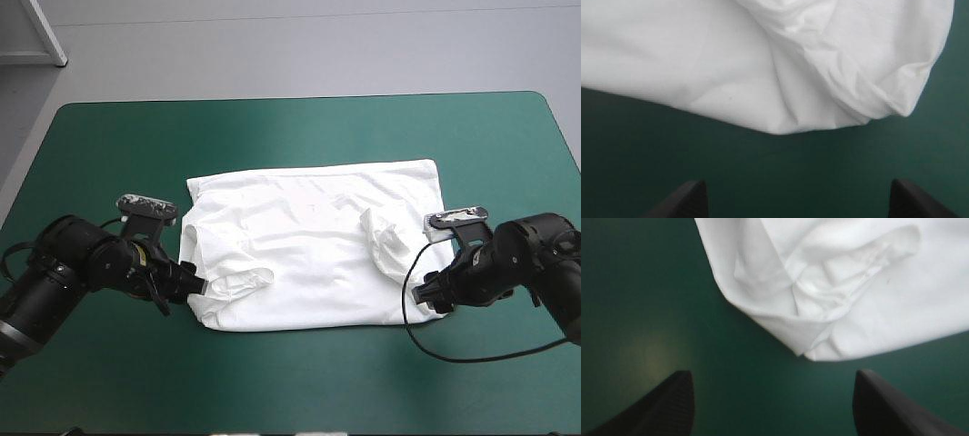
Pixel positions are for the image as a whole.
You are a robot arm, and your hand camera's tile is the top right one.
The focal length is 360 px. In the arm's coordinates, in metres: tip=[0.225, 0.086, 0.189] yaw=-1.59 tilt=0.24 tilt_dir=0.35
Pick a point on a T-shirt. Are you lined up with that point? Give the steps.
T-shirt: at (800, 48)
Where the gripper would land: (808, 136)
Error right in the picture ≈ -0.007 m
Error up in the picture ≈ 0.057 m
Picture right, in the arm's axes = (cos(yaw), sin(yaw)) = (cos(-1.59), sin(-1.59)) = (-0.019, -1.000)
Picture up, in the arm's axes = (-sin(yaw), cos(yaw)) = (1.000, -0.019)
Move = error right × picture right + error up × picture up = -0.007 × (-0.019, -1.000) + 0.057 × (1.000, -0.019) = (0.057, 0.006) m
Goal = tip + move = (0.225, 0.086) + (0.057, 0.006) = (0.282, 0.092) m
Distance to move = √(0.057² + 0.006²) = 0.057 m
Lined up (within 0.02 m)? 0.057 ≥ 0.02, so no
